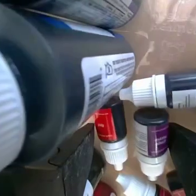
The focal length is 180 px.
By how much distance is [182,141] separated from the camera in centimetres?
8.2

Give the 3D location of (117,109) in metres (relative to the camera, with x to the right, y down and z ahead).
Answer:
(0.011, 0.006, 0.098)

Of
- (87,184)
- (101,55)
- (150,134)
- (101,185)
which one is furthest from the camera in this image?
(101,185)

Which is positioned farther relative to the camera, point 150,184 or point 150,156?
point 150,184

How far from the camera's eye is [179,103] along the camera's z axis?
0.081 metres

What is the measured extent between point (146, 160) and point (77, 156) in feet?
0.142

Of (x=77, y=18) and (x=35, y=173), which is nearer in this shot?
(x=35, y=173)

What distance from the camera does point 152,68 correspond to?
0.104 meters

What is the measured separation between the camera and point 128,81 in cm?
11.0

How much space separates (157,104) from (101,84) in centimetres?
3.5

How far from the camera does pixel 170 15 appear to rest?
9.2cm

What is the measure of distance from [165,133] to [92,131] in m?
0.039

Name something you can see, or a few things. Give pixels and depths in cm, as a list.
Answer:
- large dark bottle (42, 81): 4.6 cm

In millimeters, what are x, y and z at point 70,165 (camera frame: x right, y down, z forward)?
(-10, 25, 65)

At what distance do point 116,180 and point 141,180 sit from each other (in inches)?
0.78

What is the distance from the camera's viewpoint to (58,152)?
0.069 metres

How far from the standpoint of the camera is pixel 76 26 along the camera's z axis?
0.210ft

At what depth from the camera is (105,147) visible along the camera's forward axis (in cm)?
10.5
